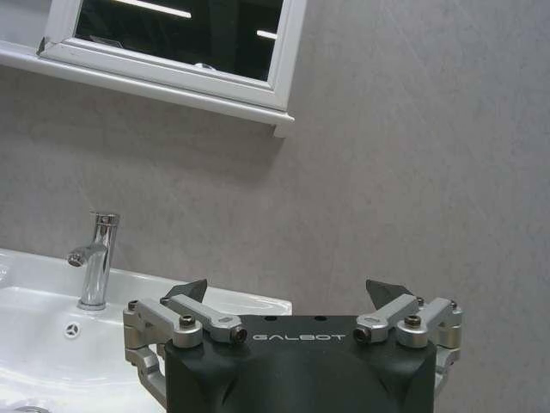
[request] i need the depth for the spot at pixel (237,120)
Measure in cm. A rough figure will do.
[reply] Around 76 cm.
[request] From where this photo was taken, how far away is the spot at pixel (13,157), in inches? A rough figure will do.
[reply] 28 in from the camera.
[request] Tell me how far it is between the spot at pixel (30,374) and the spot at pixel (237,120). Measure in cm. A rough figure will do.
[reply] Roughly 62 cm.
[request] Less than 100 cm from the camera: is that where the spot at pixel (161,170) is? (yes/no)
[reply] yes
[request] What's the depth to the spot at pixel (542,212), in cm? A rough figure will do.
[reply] About 82 cm from the camera.
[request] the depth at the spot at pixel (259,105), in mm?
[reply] 662 mm.
